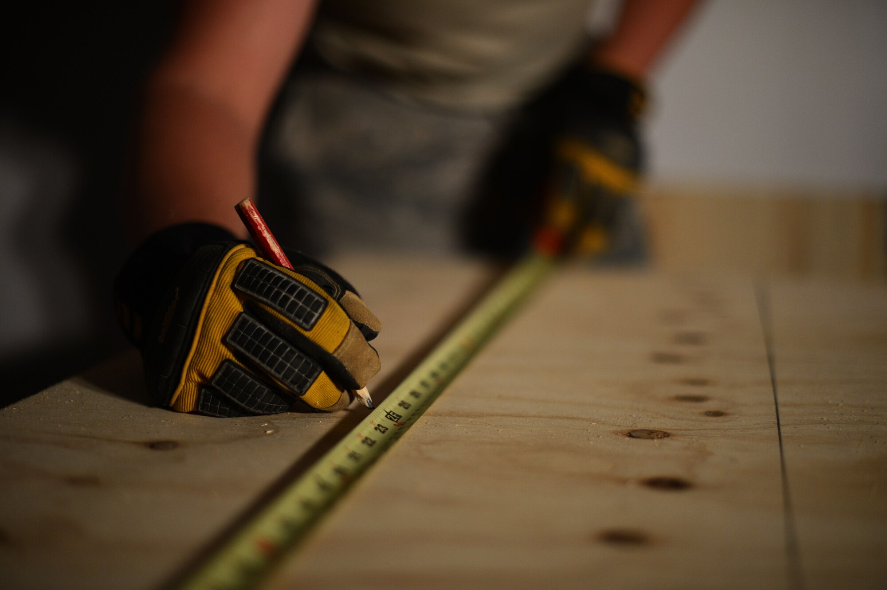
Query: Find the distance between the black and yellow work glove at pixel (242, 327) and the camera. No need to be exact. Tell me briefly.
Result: Estimated at 49 centimetres.
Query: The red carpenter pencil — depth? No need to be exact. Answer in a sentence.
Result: Its depth is about 52 centimetres.
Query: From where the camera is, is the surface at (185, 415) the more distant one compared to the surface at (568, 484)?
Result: yep
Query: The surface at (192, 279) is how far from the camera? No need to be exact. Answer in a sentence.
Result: The camera is 50 centimetres from the surface at (192, 279).
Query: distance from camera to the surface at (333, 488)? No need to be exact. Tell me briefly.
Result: 44 centimetres.
